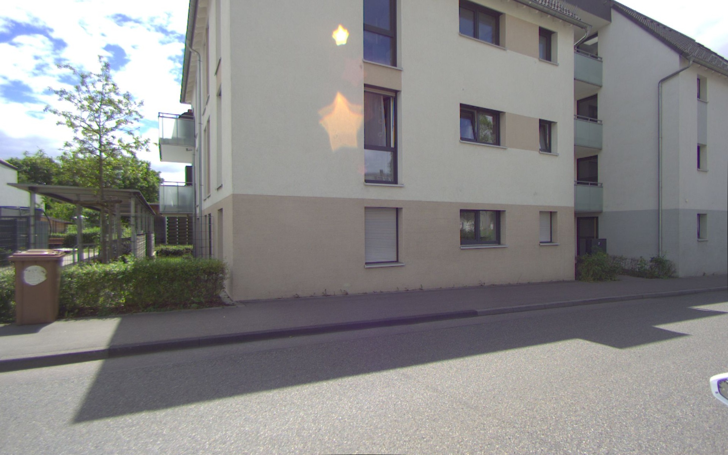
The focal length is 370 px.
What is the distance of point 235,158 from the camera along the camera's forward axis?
7.52 m

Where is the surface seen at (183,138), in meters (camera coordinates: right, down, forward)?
(-8.03, -3.87, 16.33)

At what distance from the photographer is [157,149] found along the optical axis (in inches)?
712

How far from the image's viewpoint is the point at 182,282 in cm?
694

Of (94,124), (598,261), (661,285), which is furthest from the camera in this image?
(598,261)

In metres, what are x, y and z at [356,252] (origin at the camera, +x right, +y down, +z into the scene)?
(-0.23, 0.51, 8.86)

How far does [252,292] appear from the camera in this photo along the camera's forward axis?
767 centimetres

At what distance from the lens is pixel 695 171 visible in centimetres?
1600

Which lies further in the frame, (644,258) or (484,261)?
(644,258)

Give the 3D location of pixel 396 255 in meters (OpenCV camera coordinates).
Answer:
(0.75, 0.62, 9.56)

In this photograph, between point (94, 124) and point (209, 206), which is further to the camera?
point (209, 206)

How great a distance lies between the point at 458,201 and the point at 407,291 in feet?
9.84

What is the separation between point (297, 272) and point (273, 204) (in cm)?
149

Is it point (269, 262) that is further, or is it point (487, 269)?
point (487, 269)

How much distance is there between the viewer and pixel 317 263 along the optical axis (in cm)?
838

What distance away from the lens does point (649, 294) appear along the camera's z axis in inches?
409

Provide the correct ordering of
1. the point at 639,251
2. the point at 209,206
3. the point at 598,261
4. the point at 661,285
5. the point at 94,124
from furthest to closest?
the point at 639,251
the point at 598,261
the point at 661,285
the point at 209,206
the point at 94,124

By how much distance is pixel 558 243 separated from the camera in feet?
40.8

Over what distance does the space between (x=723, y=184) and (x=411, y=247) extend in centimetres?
1741

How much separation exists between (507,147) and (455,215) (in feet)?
9.31

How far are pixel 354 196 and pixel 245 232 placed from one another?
260 centimetres

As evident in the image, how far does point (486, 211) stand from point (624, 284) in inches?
179

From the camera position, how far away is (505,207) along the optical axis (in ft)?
36.8
